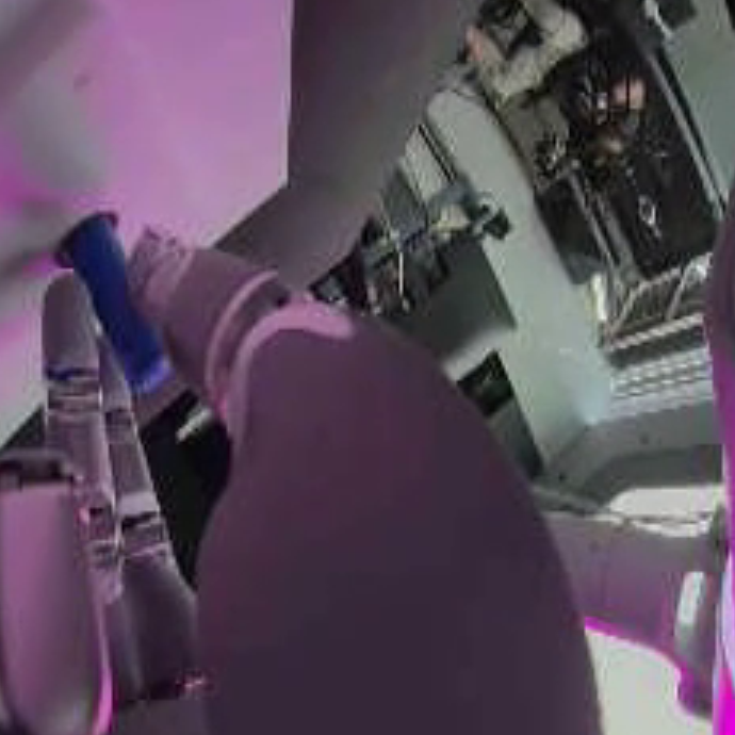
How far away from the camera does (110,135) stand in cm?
9.2

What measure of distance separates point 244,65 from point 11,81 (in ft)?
0.241

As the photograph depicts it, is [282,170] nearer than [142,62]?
No

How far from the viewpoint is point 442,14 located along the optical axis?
192mm

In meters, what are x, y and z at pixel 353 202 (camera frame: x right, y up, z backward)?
(-0.009, 0.119, -0.392)

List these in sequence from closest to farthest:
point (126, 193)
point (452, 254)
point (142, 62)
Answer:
point (142, 62) < point (126, 193) < point (452, 254)

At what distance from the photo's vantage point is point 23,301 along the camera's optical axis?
10.7 cm

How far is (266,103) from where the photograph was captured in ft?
0.477

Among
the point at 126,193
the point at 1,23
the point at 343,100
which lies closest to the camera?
the point at 1,23

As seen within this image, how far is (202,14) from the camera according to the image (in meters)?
0.088

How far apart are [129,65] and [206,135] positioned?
0.165 ft

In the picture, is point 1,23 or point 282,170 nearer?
point 1,23

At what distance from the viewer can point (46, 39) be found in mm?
57

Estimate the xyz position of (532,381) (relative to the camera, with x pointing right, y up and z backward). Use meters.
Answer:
(1.232, -0.059, -3.222)

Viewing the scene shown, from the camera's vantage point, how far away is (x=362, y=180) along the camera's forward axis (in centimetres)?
34.8

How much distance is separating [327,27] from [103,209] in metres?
0.091

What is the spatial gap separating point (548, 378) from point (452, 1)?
331.7 cm

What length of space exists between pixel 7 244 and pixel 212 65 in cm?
6.8

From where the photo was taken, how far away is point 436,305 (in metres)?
1.615

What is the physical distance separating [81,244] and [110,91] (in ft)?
0.126

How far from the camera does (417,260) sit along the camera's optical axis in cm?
160.5

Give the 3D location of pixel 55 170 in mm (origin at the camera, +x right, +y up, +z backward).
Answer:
(-70, 41, -81)
